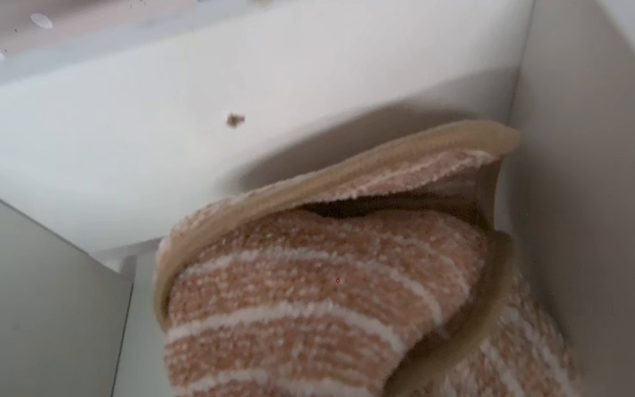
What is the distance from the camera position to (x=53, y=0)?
37.3cm

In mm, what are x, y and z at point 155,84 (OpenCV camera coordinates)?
(-45, -31, 124)

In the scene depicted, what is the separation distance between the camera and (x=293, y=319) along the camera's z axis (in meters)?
0.090

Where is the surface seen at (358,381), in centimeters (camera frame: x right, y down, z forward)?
(0.8, 3.3, 8.5)

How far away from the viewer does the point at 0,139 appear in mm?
136

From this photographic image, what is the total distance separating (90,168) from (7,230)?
1.42 inches

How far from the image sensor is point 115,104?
0.129 m

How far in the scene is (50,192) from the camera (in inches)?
6.12

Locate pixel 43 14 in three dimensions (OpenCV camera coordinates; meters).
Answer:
(-0.236, -0.150, 0.381)

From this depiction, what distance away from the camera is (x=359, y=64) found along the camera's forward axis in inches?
4.72

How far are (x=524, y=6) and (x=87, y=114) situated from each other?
126mm

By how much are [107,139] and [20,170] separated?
33mm

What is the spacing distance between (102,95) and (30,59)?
2.2cm

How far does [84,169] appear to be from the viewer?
148mm

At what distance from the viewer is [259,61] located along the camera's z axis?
0.390 feet

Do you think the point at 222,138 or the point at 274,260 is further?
the point at 222,138

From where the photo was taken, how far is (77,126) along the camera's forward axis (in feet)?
0.443

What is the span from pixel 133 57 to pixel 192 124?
0.084 feet
